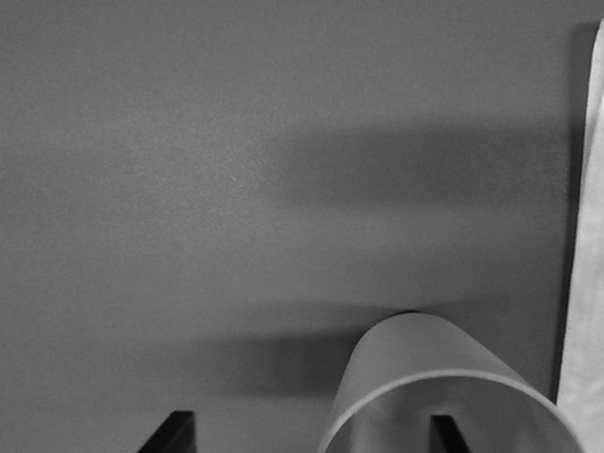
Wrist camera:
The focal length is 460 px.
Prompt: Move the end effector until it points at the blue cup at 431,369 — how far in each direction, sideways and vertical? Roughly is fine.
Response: 34 millimetres right and 40 millimetres up, then it's aligned.

